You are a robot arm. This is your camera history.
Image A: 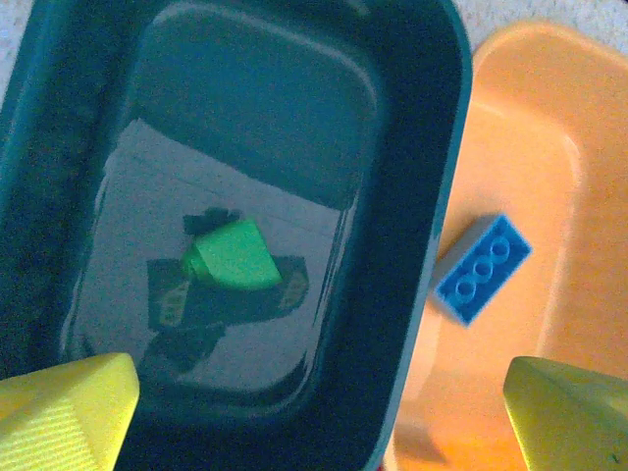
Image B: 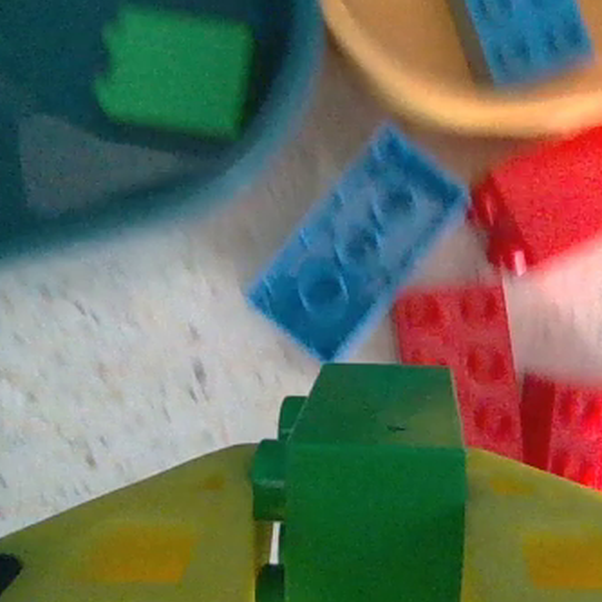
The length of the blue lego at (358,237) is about 64 millimeters.
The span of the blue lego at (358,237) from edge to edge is 33 millimeters.
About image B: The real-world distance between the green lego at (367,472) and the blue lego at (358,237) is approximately 127 millimeters.
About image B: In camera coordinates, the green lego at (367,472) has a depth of 74 millimeters.
